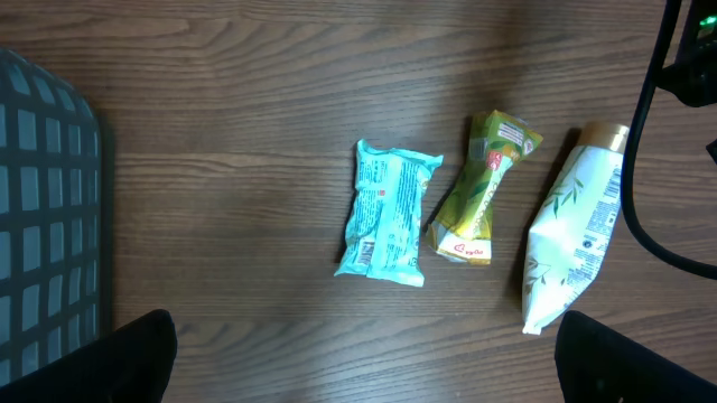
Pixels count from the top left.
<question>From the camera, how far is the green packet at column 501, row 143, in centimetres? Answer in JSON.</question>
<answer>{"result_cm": 29.4}</answer>
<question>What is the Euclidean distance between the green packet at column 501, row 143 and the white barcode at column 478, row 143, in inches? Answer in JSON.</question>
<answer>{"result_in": 0.8}</answer>
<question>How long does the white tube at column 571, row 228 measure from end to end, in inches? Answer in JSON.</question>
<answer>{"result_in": 8.0}</answer>
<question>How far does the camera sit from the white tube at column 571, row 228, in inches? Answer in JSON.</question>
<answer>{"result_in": 13.1}</answer>
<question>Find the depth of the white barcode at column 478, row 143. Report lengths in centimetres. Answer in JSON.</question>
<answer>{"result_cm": 30.8}</answer>
